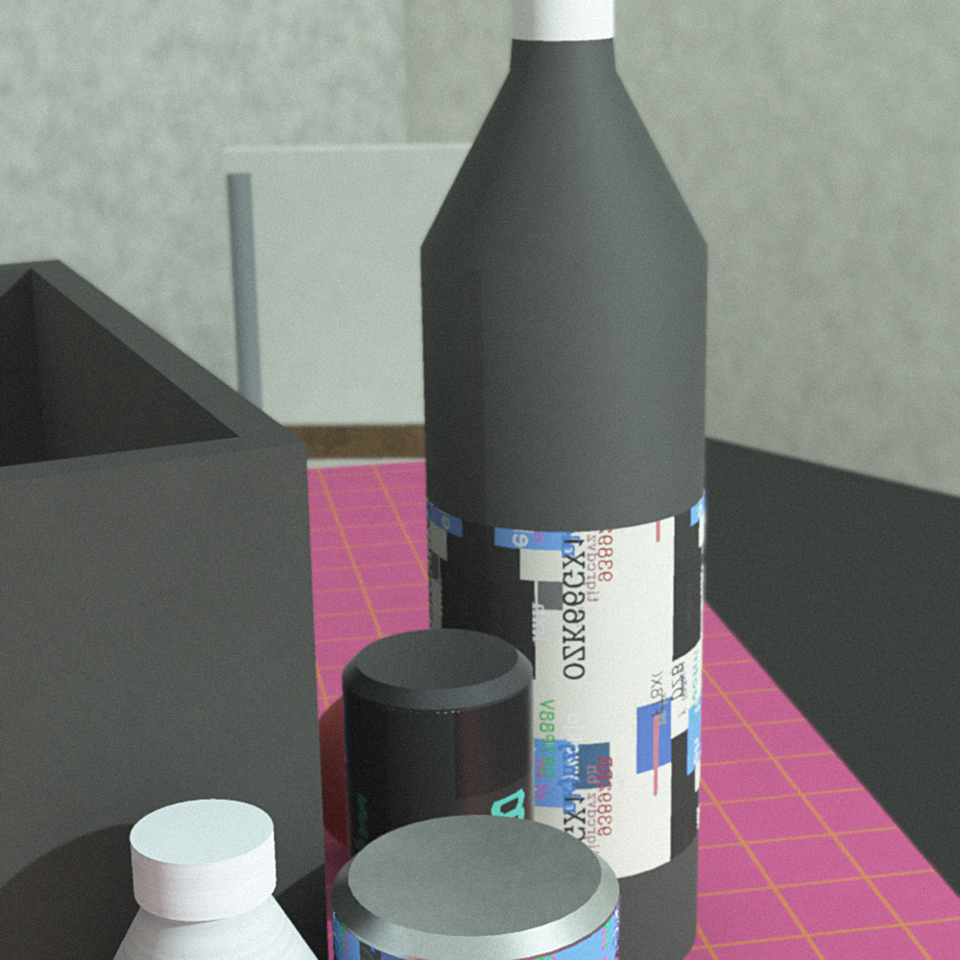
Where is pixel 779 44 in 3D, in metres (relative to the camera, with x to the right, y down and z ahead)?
(0.592, -0.862, 3.886)

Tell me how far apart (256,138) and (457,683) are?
4.036m

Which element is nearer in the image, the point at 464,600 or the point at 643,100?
the point at 464,600

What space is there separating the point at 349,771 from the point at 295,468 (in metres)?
0.133

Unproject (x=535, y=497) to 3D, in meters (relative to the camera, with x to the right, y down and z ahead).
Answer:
(0.016, 0.005, 0.578)

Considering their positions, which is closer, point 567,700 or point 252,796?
point 252,796

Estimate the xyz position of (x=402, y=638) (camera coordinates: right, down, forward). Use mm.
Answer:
(-22, 45, 557)

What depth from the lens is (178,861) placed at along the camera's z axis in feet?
1.320

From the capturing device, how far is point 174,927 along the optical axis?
40.8 centimetres

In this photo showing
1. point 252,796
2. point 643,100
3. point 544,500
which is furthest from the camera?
point 643,100

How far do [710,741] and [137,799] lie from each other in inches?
15.99

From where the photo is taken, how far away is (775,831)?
730mm

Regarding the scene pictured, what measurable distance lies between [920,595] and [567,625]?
277.8cm

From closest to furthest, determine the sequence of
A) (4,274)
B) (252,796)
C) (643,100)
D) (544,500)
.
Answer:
(252,796) < (544,500) < (4,274) < (643,100)

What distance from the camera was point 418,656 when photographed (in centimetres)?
54.4

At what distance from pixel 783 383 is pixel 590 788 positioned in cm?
351.7

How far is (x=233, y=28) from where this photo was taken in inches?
170.92

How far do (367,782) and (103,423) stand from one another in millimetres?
134

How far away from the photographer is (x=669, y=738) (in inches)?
24.14

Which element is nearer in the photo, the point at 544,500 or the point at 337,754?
the point at 544,500

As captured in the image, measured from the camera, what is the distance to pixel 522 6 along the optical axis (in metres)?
0.571

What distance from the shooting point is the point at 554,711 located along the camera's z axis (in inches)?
23.50

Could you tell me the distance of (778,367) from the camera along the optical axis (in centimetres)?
406.0
